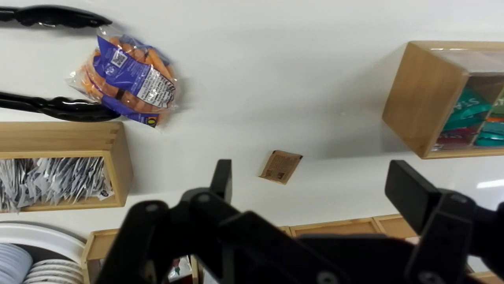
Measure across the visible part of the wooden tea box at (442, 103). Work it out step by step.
Actual size: about 14.0 cm
Edge pixels: (442, 41), (442, 158)
Size in pixels = 158 - 41 = 117 px
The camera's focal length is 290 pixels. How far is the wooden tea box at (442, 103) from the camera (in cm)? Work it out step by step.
Depth = focal length * actual size / size in pixels = 290 * 14.0 / 117 = 34.7 cm
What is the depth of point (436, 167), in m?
0.491
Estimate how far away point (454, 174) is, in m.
0.508
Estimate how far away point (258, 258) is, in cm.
8.1
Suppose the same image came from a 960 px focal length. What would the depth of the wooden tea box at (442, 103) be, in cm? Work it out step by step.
Depth = focal length * actual size / size in pixels = 960 * 14.0 / 117 = 114.9 cm
